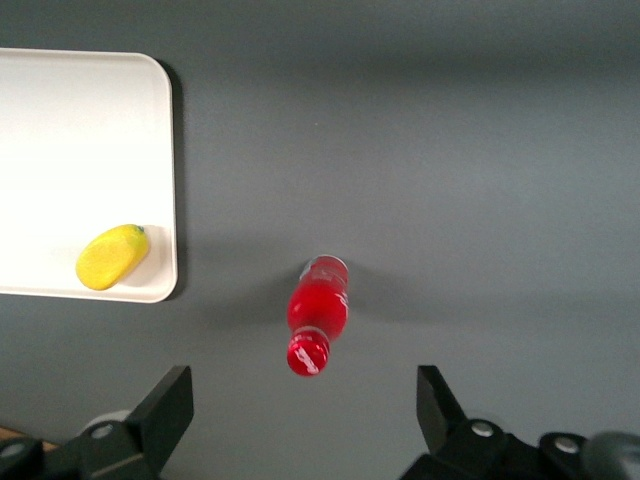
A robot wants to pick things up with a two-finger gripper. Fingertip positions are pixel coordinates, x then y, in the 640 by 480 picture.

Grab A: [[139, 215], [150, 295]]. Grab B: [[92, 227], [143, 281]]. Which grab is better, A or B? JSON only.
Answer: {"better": "B", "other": "slips"}

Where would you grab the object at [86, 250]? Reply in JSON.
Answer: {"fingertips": [[95, 230], [142, 275]]}

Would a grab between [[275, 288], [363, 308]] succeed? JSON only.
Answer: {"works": false, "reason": "misses"}

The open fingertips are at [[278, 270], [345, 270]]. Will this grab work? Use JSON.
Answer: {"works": false, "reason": "misses"}

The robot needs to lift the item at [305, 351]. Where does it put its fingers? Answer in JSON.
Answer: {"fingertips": [[278, 332], [343, 344]]}

